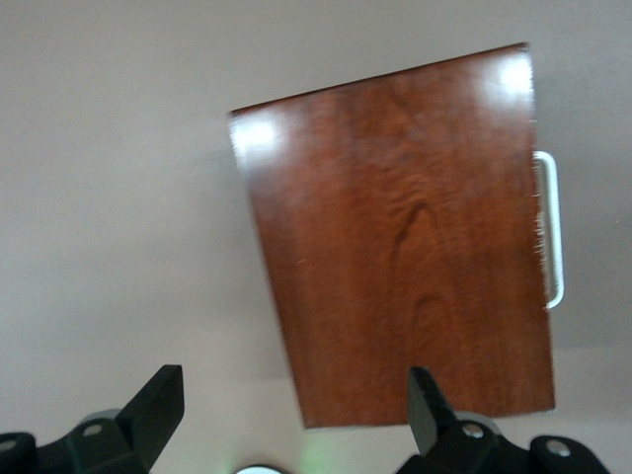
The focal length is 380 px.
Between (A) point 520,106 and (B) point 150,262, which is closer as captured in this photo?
(A) point 520,106

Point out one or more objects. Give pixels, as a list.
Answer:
- handle (550,228)

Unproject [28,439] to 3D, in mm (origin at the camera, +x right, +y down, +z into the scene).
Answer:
(-75, 51, 98)

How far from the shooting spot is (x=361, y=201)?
35.0 centimetres

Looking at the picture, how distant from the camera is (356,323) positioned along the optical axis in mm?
379

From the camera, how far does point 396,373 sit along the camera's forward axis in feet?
1.26

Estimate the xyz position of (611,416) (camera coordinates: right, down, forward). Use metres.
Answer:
(0.446, 0.267, 0.579)

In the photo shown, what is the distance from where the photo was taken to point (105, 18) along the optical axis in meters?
0.56

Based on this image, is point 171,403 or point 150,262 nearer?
point 171,403

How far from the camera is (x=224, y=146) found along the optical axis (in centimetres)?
57.5

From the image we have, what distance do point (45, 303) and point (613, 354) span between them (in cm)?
94.2

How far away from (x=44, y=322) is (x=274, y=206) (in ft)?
1.98

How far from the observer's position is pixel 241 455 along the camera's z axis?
70.7cm

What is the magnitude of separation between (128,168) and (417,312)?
499 mm

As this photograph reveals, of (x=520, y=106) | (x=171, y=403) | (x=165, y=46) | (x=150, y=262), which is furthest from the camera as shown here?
(x=150, y=262)

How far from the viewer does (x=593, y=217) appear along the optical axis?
51.8cm

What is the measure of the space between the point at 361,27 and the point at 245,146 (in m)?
0.28

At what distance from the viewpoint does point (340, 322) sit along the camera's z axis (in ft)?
1.25
